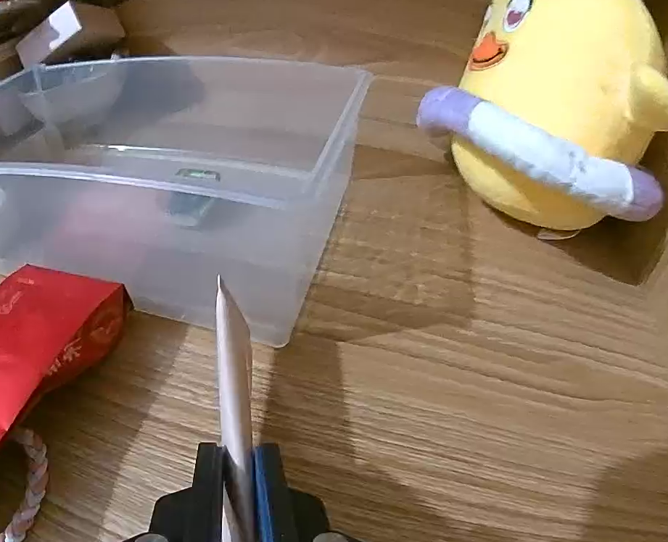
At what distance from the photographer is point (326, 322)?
0.20 meters

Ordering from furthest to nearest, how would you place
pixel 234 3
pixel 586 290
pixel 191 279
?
pixel 234 3, pixel 586 290, pixel 191 279

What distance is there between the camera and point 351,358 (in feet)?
0.59

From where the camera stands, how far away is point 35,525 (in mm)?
106

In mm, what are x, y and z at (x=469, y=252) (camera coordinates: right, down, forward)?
(78, -12, 248)

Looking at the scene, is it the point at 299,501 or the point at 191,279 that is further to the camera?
the point at 191,279

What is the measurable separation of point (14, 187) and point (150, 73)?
155 millimetres

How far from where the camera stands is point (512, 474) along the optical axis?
0.485ft

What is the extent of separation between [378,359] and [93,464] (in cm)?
11.8

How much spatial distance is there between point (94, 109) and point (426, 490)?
1.065 ft

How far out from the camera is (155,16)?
1.127 ft

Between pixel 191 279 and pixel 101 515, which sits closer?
pixel 101 515

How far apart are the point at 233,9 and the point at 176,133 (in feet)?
0.46

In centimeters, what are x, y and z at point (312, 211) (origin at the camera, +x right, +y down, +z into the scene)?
(-0.6, -1.8, 13.8)

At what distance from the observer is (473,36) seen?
12.60 inches

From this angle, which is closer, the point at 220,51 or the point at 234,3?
the point at 234,3

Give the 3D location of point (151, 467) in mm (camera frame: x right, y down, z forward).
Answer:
(-61, 66, 133)

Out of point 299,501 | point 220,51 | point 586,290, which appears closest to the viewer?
point 299,501

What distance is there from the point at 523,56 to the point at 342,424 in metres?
0.21

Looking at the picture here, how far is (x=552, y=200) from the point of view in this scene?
0.22 metres

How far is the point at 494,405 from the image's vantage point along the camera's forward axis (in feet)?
0.56

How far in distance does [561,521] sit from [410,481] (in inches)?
2.54

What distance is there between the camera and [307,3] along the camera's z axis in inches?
12.88
